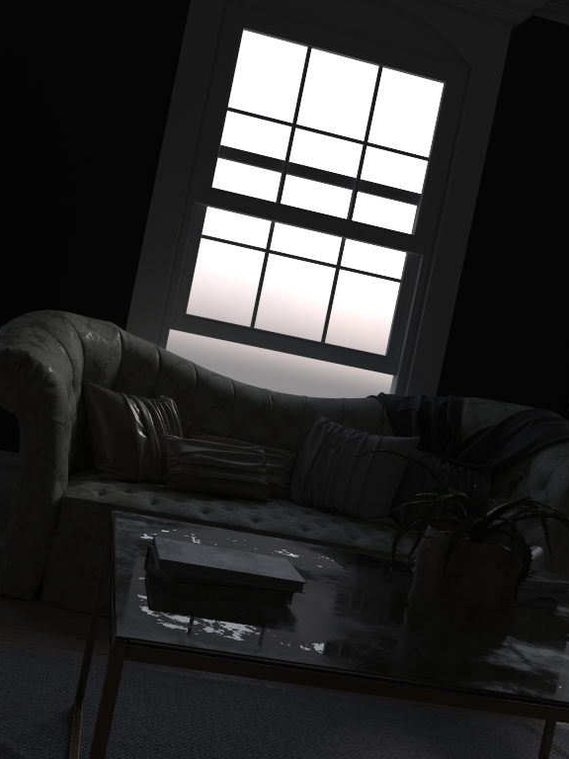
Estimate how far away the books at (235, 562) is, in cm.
186.9
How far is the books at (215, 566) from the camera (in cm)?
193.5
